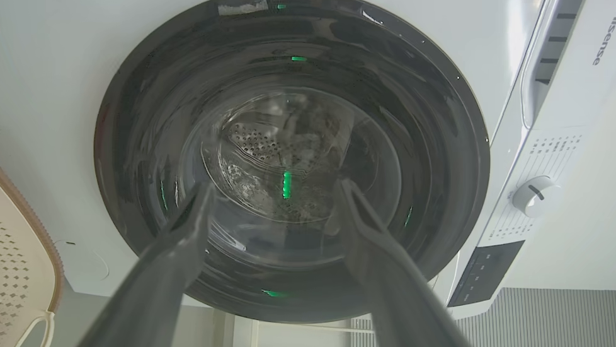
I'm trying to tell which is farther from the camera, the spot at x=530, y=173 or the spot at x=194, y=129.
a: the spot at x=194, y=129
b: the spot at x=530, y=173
b: the spot at x=530, y=173

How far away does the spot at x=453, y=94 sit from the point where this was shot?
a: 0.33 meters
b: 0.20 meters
a: 0.33 meters

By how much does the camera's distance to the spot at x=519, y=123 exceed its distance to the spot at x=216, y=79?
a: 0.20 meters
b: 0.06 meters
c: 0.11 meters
b: 0.06 meters

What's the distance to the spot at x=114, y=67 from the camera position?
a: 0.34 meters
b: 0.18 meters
a: 0.34 meters

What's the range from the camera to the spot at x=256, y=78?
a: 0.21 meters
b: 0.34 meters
b: 0.34 meters

